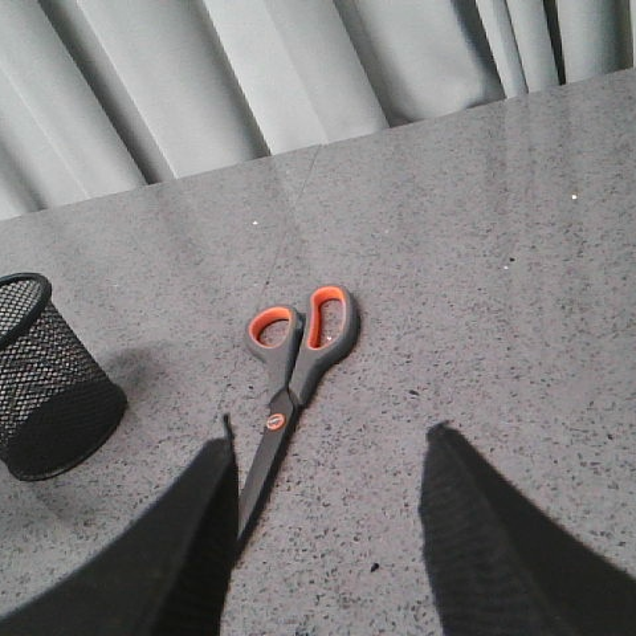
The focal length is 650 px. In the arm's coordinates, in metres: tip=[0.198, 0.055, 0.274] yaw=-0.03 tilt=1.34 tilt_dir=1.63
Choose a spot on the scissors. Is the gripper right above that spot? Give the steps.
Scissors: at (297, 361)
Spot straight below the gripper: below the picture
Gap right in the picture ~ -0.075 m
Gap up in the picture ~ 0.225 m
Picture right, in the arm's axes = (cos(yaw), sin(yaw)) = (cos(-0.03), sin(-0.03)) = (1.000, -0.030)
Picture up, in the arm's axes = (-sin(yaw), cos(yaw)) = (0.030, 1.000)
Move = gap right * picture right + gap up * picture up = -0.075 * (1.000, -0.030) + 0.225 * (0.030, 1.000) = (-0.068, 0.227) m
New position = tip + move = (0.198, 0.055) + (-0.068, 0.227) = (0.130, 0.282) m
Length of the move = sqrt((-0.068)**2 + 0.227**2) = 0.237 m
Lined up (within 0.02 m)? 0.237 >= 0.02, so no
